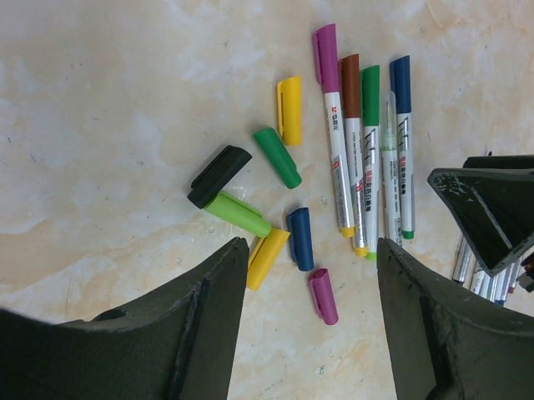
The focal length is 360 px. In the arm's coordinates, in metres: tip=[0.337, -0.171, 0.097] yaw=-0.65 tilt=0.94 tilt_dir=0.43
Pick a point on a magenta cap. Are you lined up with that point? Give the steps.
Magenta cap: pixel (324, 296)
Going straight down, the gripper lands at: (243, 224)
Offset right in the picture ≈ 0.060 m
Offset up in the picture ≈ -0.055 m
Picture right, in the arm's axes = (cos(yaw), sin(yaw)) = (cos(-0.65), sin(-0.65)) = (0.796, -0.605)
Picture up, in the arm's axes = (-sin(yaw), cos(yaw)) = (0.605, 0.796)
Move = offset right × picture right + offset up × picture up = 0.060 × (0.796, -0.605) + (-0.055) × (0.605, 0.796) = (0.014, -0.080) m
Goal = tip + move = (0.337, -0.171) + (0.014, -0.080) = (0.351, -0.251) m
Length of the move = √(0.014² + (-0.080)²) = 0.081 m
Lined up (within 0.02 m)? 0.081 ≥ 0.02, so no
